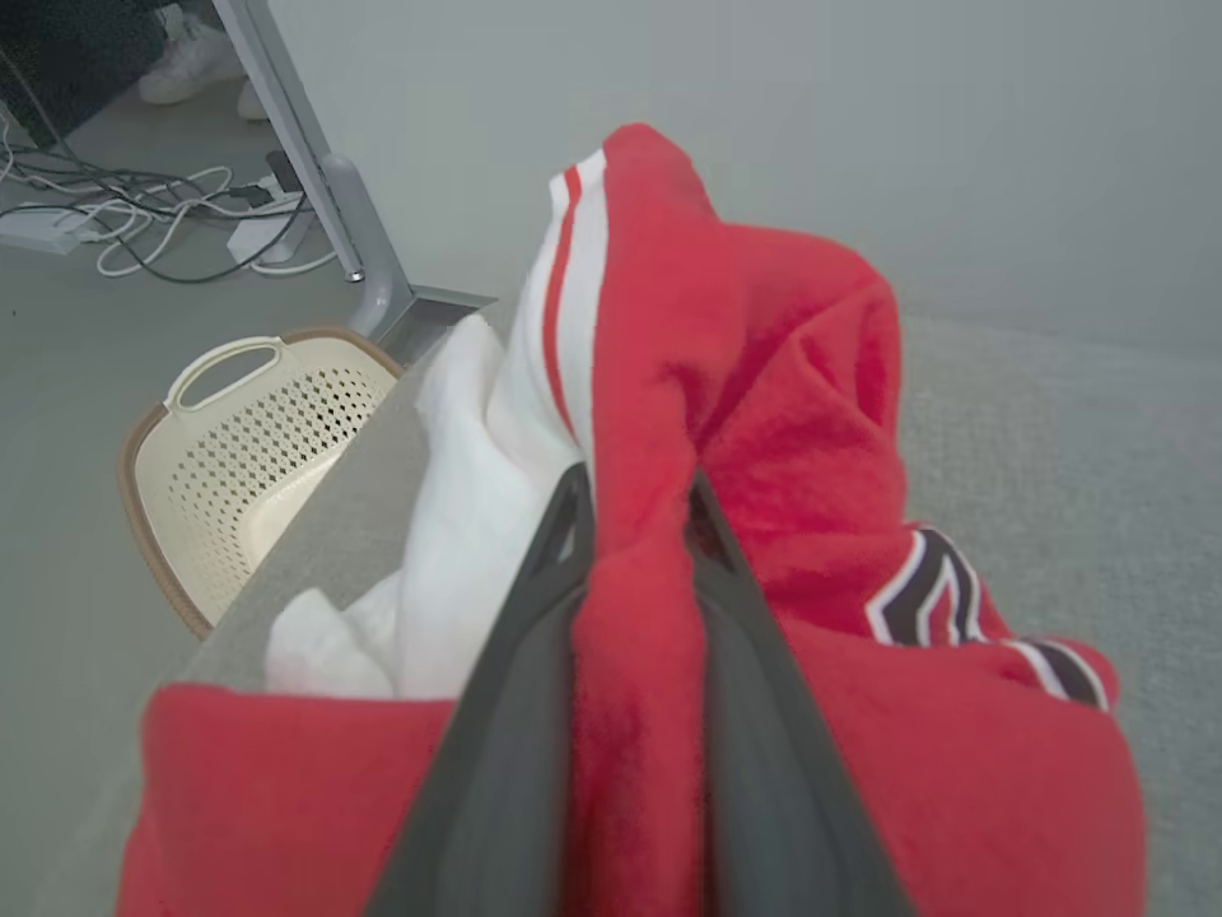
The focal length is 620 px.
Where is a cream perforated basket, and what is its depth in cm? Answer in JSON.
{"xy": [245, 445], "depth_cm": 62.5}
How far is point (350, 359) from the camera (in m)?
0.63
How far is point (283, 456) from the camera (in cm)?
64.9
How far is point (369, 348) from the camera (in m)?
0.59
